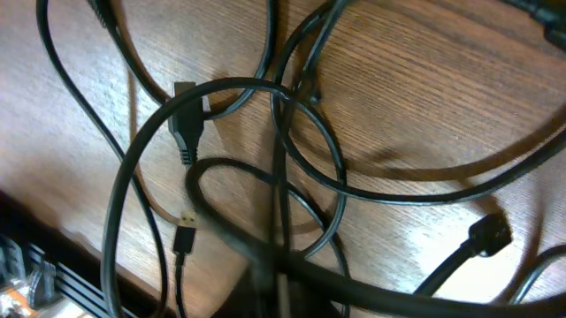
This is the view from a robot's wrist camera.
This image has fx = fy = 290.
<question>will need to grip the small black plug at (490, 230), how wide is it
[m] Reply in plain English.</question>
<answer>roughly 0.023 metres</answer>
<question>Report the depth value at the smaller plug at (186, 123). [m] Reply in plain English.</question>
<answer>It's 0.172 metres away.</answer>
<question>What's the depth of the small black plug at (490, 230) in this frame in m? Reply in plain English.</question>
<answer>Its depth is about 0.144 metres.</answer>
